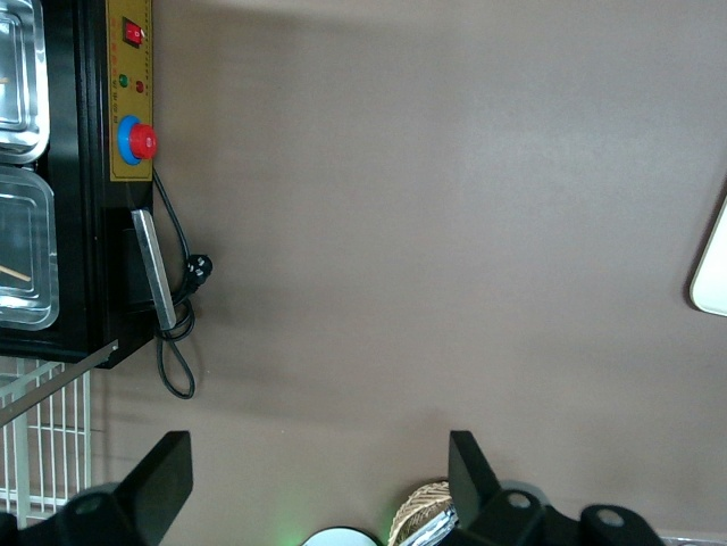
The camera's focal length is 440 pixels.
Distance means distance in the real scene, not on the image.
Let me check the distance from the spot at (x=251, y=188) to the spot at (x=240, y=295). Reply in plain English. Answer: A straight line from the spot at (x=251, y=188) to the spot at (x=240, y=295) would be 0.151 metres long.
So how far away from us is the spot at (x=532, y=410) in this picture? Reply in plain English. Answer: Along the camera's viewing axis, the spot at (x=532, y=410) is 0.648 metres out.
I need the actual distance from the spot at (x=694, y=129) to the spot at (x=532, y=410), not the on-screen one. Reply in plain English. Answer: The estimated distance from the spot at (x=532, y=410) to the spot at (x=694, y=129) is 0.427 metres.
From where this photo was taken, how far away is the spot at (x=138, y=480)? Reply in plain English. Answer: Seen from the camera, the spot at (x=138, y=480) lies at a depth of 0.106 metres.
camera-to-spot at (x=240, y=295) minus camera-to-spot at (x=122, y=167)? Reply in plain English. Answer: Along the optical axis, the spot at (x=240, y=295) is offset behind the spot at (x=122, y=167) by 0.126 metres.
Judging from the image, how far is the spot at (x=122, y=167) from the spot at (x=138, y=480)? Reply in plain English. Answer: The vector from the spot at (x=122, y=167) to the spot at (x=138, y=480) has a length of 0.483 metres.
